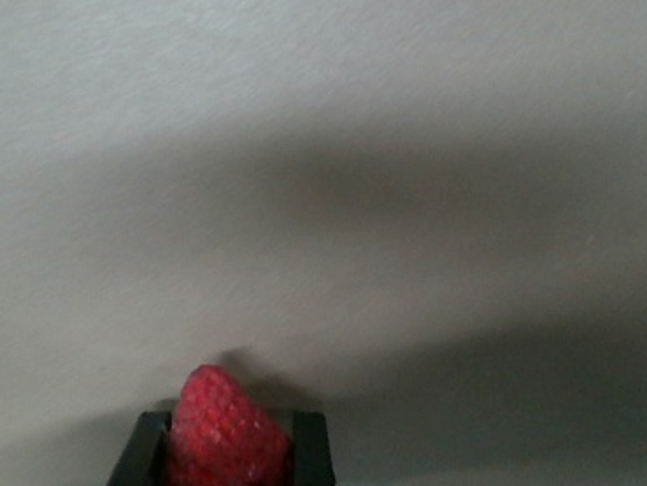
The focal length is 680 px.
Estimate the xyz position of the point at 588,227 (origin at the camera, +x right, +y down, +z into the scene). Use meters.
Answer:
(0.057, -0.004, 0.152)

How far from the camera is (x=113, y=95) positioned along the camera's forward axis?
0.475 ft

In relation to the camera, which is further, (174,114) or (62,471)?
(62,471)

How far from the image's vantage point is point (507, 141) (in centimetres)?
14.8

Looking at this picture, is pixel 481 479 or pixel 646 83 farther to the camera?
pixel 481 479

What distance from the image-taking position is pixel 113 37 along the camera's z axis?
0.14 m

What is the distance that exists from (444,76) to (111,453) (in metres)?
0.12

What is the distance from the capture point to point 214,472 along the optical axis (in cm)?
13.8

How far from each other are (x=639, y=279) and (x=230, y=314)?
0.298 feet

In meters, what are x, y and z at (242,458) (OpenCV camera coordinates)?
(-0.017, 0.044, 0.140)

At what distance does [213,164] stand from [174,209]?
14 mm

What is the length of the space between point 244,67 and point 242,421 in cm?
7.5

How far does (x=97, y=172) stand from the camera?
149 mm

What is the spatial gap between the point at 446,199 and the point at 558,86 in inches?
1.30

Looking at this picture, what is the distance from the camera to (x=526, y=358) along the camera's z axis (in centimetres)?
15.9

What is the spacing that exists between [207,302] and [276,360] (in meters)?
0.02

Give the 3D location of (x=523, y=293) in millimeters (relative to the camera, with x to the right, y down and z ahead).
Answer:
(44, 11, 156)

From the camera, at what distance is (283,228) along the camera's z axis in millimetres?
152

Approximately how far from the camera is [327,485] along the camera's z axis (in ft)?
0.43

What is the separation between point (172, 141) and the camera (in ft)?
0.48
